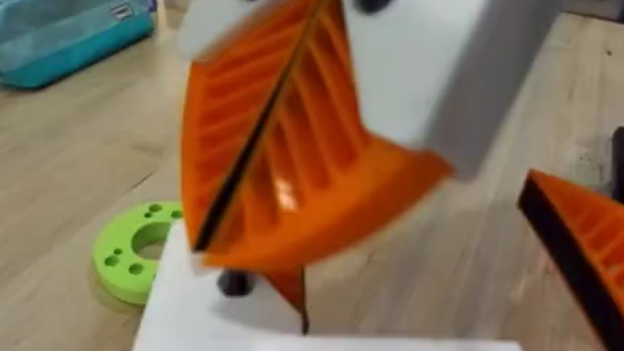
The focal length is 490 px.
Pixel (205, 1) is 0.240 metres above the table.
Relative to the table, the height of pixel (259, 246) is 0.211 metres.
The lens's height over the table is 0.288 metres.
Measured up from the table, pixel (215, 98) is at 0.221 metres.
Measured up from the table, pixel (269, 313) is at 0.189 metres.
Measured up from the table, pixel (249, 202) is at 0.213 metres.
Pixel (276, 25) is 0.241 metres above the table.
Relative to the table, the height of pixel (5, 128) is 0.000 metres.
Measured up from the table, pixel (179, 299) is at 0.188 metres.
